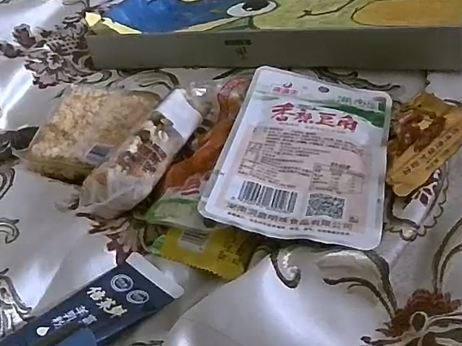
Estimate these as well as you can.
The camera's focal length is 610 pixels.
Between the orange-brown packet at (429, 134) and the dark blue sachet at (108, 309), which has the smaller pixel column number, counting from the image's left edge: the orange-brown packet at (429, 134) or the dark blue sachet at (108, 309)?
the dark blue sachet
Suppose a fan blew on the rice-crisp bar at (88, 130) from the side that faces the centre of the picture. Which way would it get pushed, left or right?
left
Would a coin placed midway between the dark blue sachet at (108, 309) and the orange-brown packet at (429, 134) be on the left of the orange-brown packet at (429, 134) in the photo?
yes
